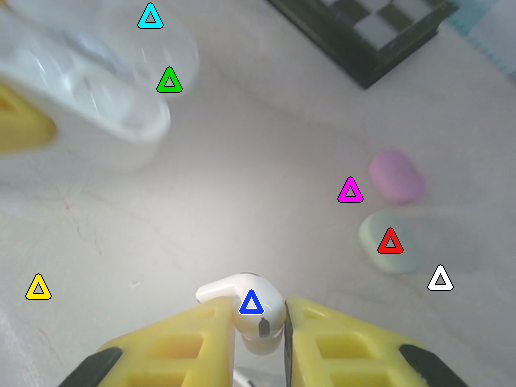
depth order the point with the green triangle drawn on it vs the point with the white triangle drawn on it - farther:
the point with the white triangle drawn on it
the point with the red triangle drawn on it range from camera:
283mm
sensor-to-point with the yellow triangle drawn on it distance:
244mm
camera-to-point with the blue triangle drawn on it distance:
84mm
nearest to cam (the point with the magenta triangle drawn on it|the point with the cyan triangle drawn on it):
the point with the cyan triangle drawn on it
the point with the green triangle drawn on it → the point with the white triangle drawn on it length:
316mm
